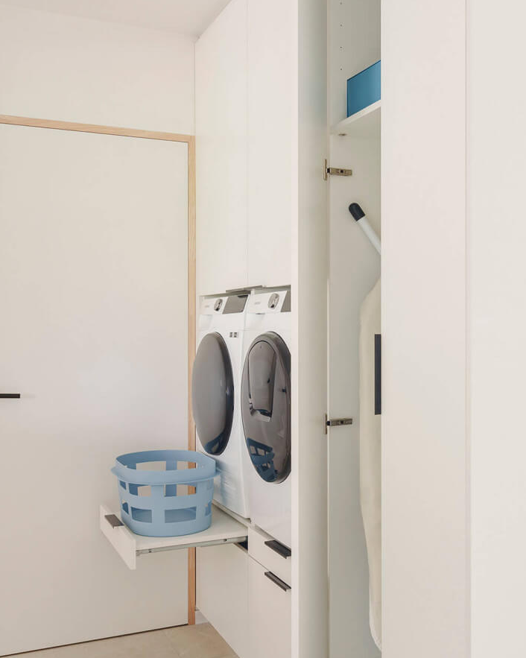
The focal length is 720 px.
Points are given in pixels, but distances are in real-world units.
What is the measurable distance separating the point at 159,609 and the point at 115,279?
143 cm

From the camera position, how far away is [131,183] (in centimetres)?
307

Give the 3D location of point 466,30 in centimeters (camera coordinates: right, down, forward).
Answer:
(36, -53, 129)

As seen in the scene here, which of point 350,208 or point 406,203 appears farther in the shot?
point 350,208

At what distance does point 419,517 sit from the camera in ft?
4.71

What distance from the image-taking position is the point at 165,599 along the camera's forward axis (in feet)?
10.2

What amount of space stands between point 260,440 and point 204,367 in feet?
1.71

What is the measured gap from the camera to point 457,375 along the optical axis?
1.31 meters

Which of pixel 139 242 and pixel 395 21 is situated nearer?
pixel 395 21

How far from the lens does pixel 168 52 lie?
314 centimetres

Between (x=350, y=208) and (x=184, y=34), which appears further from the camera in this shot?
(x=184, y=34)

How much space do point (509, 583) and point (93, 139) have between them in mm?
2396

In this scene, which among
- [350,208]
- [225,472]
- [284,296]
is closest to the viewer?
[350,208]

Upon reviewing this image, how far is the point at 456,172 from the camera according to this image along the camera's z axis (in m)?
1.31

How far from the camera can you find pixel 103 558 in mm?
3002

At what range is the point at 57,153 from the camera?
2952 mm

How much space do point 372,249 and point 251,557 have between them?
1.21m

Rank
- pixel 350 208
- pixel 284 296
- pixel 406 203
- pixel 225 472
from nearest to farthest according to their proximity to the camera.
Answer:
pixel 406 203
pixel 350 208
pixel 284 296
pixel 225 472

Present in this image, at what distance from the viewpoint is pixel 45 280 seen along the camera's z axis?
9.60 ft

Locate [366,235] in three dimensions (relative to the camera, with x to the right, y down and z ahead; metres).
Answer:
(0.28, -0.25, 1.94)

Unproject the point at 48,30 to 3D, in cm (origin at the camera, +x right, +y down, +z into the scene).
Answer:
(-88, -122, 294)

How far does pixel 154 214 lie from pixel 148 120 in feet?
1.32

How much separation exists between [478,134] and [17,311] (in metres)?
2.12
